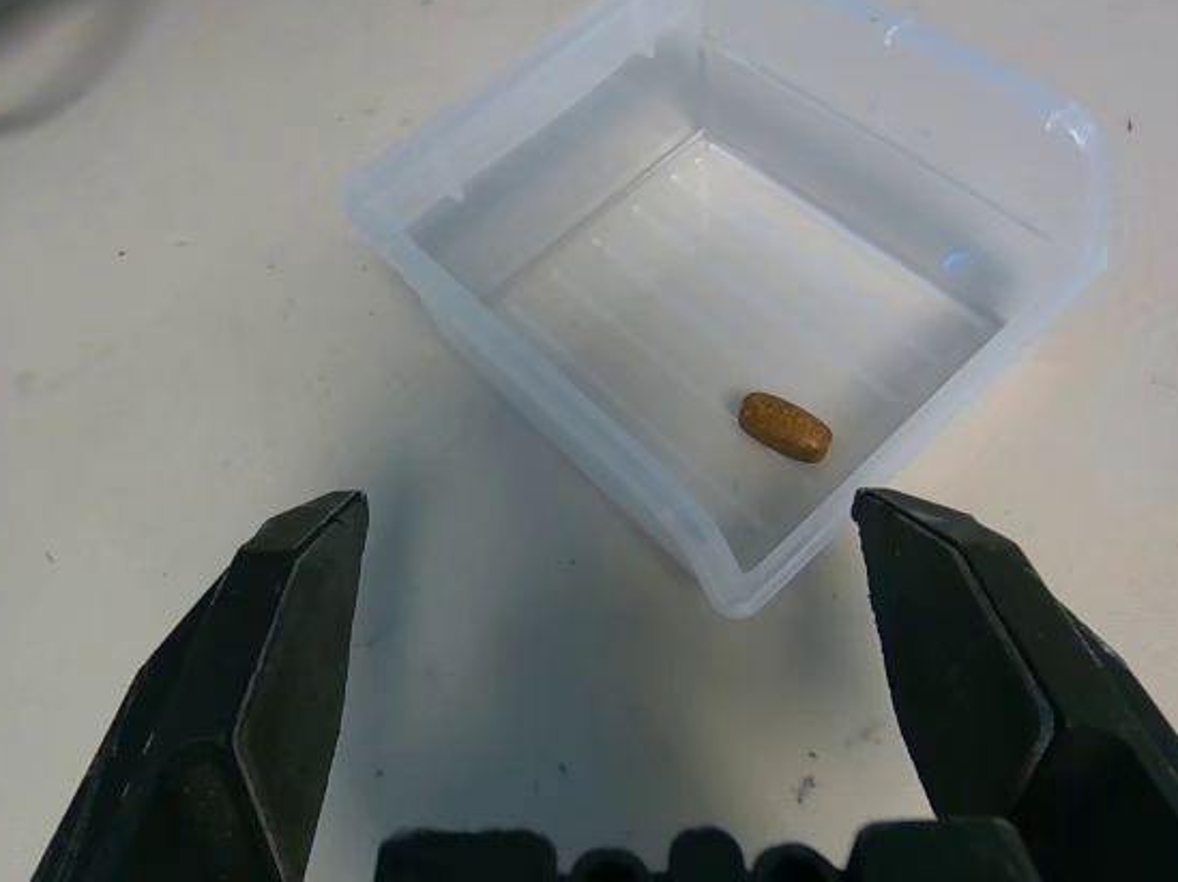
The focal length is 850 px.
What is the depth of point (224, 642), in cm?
8.5
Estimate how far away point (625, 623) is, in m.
0.166
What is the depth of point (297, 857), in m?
0.087
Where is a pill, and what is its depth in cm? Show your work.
Location: (775, 421)
Opposite edges: (740, 405), (827, 448)
Size in pixels = √((827 − 740)² + (448 − 405)²) = 97 px
Real size ≈ 1.9 cm
Distance from the camera = focal length × real size ÷ size in pixels = 850 × 1.9 ÷ 97 = 16.6 cm
